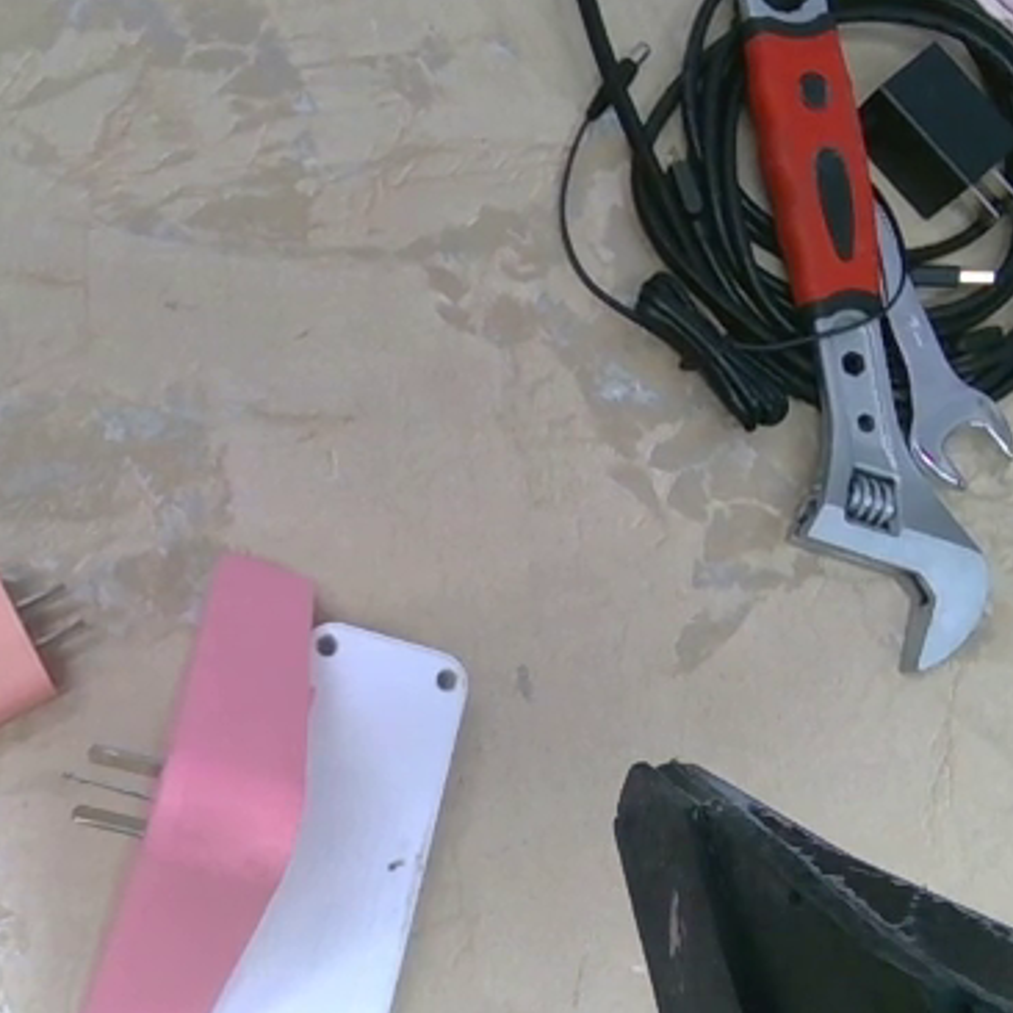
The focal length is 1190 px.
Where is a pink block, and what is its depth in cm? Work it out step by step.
Location: (228, 806)
Edges: (149, 813), (289, 855)
Span in the image = sqrt((289 - 149)^2 + (855 - 813)^2) = 146 px
True span ≈ 3.0 cm
Depth = focal length * true span / span in the image = 1190 * 3.0 / 146 = 24.5 cm
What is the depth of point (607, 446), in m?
0.40
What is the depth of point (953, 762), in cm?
39.9
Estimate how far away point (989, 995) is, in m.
0.08
